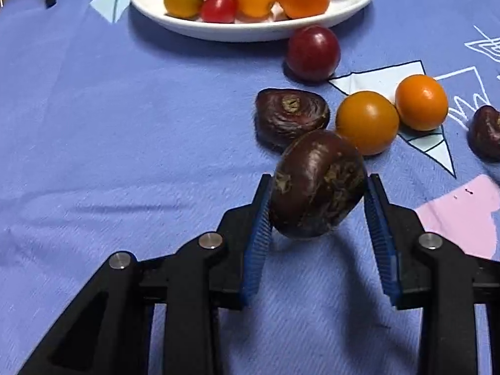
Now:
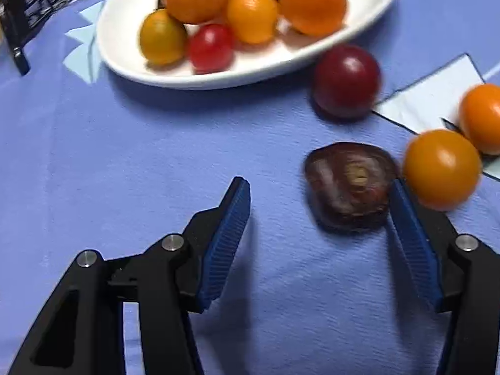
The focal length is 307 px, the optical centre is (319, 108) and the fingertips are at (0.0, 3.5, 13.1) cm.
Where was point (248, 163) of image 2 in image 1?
[224, 95]
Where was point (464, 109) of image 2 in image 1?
[400, 88]
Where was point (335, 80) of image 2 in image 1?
[304, 48]
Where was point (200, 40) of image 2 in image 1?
[212, 4]
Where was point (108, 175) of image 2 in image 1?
[107, 88]
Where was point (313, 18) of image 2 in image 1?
[299, 5]
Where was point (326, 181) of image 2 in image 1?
[269, 103]
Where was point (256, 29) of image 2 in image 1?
[255, 5]
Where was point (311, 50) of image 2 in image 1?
[291, 23]
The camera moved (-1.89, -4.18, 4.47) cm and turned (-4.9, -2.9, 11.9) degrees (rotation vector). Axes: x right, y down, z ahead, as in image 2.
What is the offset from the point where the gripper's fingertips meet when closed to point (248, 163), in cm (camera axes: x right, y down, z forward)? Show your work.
Same point in image 1: (224, 95)
Lens distortion: small
Without the rotation = (224, 95) rotated by (4.9, 2.9, -11.9) degrees = (237, 87)
Shift in y = 87 − 163 = -76 px
Pixels from centre = 87 − 108 = -21 px
Depth = (focal length × move down − pixels from centre × move ahead) / shift = (307 × (-4.18) − (-21) × 4.47) / (-76) = (-1283.26 − (-93.87)) / (-76) = -1189.39 / (-76) = 15.6 cm
Right of the camera ≈ -3.8 cm
Down from the camera ≈ 2.9 cm
From the fingertips = (right, down, depth) − fingertips = (-3.8, 2.9, 15.6) − (0.0, 3.5, 13.1) = (-3.8, -0.6, 2.5) cm
Between the fingers? no
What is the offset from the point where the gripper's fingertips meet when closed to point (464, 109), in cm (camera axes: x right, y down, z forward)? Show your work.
Same point in image 1: (400, 88)
Lens distortion: large, but it has little effect on this depth
Without the rotation = (400, 88) rotated by (4.9, 2.9, -11.9) degrees = (409, 43)
Shift in y = 43 − 109 = -66 px
Pixels from centre = 43 − 108 = -65 px
Depth = (focal length × move down − pixels from centre × move ahead) / shift = (307 × (-4.18) − (-65) × 4.47) / (-66) = (-1283.26 − (-290.55)) / (-66) = -992.71 / (-66) = 15.0 cm
Right of the camera ≈ 7.7 cm
Down from the camera ≈ 0.0 cm
From the fingertips = (right, down, depth) − fingertips = (7.7, 0.0, 15.0) − (0.0, 3.5, 13.1) = (7.7, -3.5, 1.9) cm
Between the fingers? no
